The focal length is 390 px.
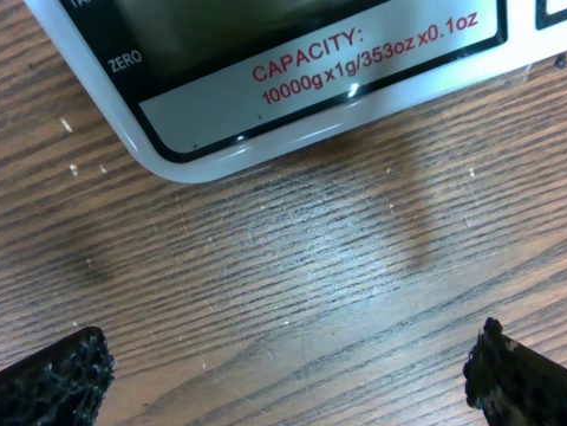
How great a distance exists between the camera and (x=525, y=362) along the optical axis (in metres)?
0.077

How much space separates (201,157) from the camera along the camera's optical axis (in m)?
0.077

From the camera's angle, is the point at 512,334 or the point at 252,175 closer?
the point at 252,175

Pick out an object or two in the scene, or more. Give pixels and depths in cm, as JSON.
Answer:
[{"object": "scale", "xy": [308, 71], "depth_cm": 6.9}]

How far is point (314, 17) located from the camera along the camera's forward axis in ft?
0.211

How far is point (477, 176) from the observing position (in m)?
0.097

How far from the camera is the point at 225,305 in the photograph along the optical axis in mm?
116

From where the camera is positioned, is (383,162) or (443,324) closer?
(383,162)

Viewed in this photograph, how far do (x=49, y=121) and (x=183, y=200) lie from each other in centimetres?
3.4

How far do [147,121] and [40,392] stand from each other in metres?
0.055

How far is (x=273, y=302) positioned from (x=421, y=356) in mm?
57

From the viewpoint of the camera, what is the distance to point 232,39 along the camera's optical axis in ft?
0.215

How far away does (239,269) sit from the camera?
0.358 feet

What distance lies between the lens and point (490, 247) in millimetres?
109

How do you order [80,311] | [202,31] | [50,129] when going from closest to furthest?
[202,31]
[50,129]
[80,311]

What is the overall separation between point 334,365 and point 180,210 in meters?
0.075

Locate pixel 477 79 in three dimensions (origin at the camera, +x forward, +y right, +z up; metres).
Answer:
(0.072, 0.038, 0.026)

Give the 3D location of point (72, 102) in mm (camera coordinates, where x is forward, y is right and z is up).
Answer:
(86, -46, 24)
